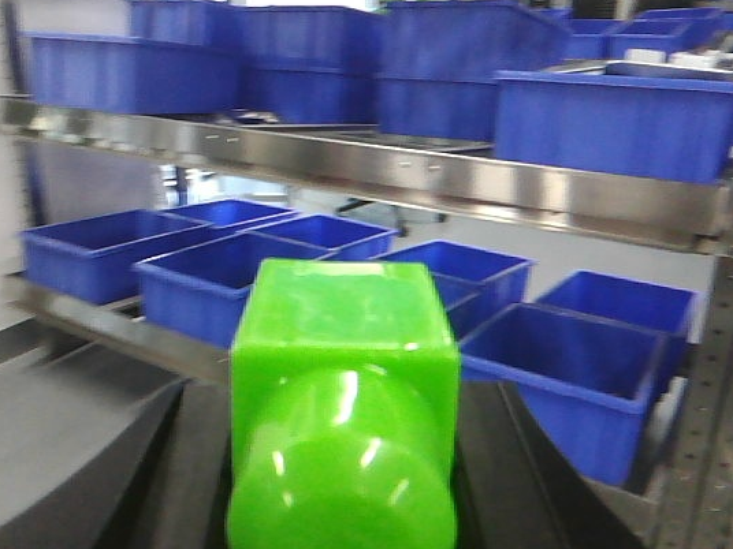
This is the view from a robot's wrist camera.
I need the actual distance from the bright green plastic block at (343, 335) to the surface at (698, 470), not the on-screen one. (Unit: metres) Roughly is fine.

1.2

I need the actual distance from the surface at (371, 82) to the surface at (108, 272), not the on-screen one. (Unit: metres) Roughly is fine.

0.9

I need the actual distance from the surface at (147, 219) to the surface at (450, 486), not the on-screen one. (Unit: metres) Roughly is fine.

2.2

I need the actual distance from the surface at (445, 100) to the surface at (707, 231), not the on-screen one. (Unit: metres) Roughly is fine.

0.8

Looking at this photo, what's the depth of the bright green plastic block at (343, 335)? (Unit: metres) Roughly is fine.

0.1

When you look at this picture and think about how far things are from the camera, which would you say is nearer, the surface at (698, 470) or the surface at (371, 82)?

surface at (698, 470)

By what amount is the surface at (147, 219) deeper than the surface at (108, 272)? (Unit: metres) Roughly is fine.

0.3

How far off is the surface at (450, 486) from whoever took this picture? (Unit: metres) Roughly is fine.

0.1

